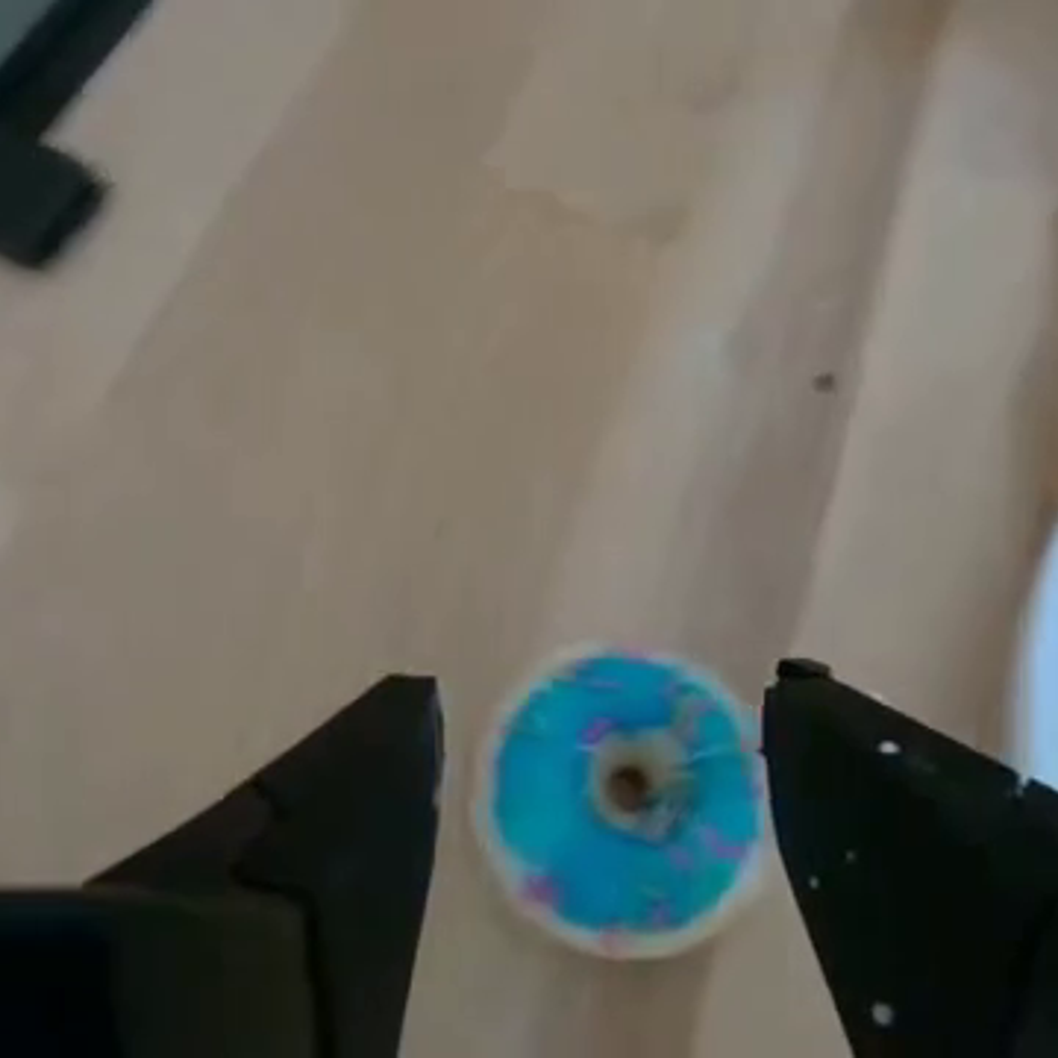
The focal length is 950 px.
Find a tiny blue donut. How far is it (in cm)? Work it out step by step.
Position in the image: (618, 818)
Endpoints: (607, 956), (634, 655)
Size in pixels = sqrt((634 - 607)**2 + (956 - 655)**2) = 302 px
Real size ~ 4.3 cm
Depth = focal length * real size / size in pixels = 950 * 4.3 / 302 = 13.5 cm
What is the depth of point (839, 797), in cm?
8.5
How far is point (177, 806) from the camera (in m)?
0.141
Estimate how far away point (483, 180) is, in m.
0.191
